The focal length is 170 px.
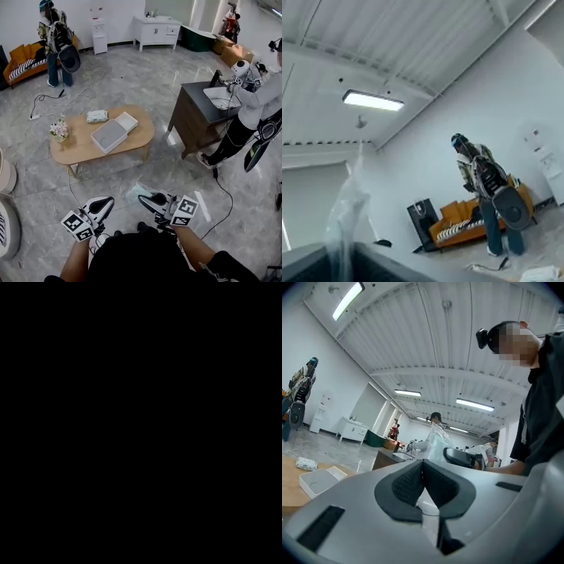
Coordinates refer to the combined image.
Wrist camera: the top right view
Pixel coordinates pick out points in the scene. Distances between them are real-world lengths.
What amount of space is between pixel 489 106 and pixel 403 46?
1.911 metres

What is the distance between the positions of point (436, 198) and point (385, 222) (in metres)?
1.241

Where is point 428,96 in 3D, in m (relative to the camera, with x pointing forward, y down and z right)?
(3.719, -0.898, 0.141)

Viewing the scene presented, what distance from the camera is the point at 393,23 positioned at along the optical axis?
201.2 cm

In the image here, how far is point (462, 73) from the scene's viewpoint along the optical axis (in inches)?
145.37

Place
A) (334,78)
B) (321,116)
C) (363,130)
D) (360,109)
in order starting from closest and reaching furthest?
(334,78) < (321,116) < (360,109) < (363,130)

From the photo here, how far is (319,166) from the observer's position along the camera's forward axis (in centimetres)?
313.8

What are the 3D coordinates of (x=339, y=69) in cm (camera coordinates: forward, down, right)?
(186.1, -89.3, -92.8)

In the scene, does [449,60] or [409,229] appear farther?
[409,229]

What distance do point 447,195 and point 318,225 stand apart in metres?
2.679

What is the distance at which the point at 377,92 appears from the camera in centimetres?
293.0

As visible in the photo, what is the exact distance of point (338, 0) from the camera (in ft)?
4.426

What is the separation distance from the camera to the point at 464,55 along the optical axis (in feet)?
11.381

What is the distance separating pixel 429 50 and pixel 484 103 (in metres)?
1.418

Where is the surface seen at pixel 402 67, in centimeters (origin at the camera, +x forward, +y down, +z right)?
(280.0, -118.4, -28.1)

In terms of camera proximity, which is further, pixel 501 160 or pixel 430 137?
pixel 430 137

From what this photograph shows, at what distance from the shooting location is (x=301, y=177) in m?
2.688

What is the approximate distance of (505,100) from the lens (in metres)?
3.314

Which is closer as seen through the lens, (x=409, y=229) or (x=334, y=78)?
(x=334, y=78)

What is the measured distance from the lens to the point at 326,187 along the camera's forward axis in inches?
119.17

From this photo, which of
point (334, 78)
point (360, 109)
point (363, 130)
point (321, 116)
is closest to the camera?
point (334, 78)

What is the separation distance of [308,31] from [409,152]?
3302 millimetres

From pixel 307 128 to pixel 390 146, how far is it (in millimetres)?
2295
